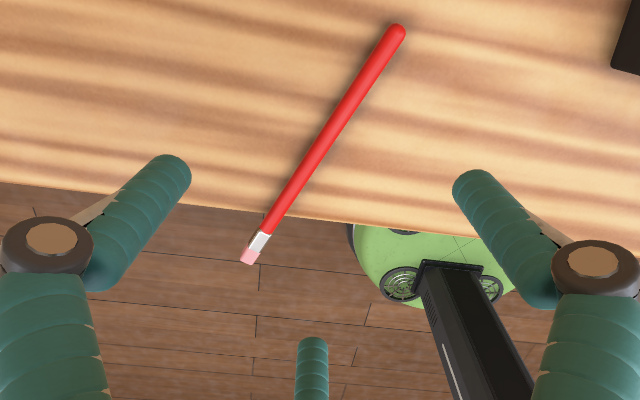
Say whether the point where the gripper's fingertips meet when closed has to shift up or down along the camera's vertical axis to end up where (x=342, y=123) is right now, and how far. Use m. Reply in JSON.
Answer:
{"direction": "up", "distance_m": 0.056}

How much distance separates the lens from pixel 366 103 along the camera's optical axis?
0.176m

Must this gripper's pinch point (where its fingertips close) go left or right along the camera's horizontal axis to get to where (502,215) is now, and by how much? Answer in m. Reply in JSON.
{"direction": "right", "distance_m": 0.048}

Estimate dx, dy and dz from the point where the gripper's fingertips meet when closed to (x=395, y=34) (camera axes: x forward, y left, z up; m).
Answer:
(0.023, -0.034, 0.090)

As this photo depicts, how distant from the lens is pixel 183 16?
156 millimetres

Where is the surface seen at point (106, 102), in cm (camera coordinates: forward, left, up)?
(17.6, 10.9, 5.0)

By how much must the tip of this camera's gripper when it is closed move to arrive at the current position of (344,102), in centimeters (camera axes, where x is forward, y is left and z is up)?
(3.9, -1.2, 6.5)

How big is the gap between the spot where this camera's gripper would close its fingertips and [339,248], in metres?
1.106

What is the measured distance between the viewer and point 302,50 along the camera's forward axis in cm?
16.3

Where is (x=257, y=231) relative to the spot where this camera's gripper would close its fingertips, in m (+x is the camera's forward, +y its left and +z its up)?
(0.080, 0.037, -0.002)

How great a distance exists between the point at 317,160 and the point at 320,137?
0.013 meters

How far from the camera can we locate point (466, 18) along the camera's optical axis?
0.512 feet

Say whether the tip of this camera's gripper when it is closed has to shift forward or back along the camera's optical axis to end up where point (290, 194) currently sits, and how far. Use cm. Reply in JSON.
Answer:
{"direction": "forward", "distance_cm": 6.5}

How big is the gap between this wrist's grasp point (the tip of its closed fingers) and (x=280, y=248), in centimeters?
111.4

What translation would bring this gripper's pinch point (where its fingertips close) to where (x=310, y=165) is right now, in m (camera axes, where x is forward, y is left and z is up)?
(0.056, 0.005, 0.036)

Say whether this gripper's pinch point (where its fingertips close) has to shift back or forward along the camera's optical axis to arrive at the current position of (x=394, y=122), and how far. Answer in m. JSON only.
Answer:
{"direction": "forward", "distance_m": 0.052}

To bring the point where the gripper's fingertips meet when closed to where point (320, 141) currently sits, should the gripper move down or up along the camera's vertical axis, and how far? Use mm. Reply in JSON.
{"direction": "up", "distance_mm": 48}

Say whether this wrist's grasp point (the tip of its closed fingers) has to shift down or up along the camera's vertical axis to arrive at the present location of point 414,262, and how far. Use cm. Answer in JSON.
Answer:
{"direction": "down", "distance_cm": 15.3}

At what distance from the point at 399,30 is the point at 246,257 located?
0.500 ft
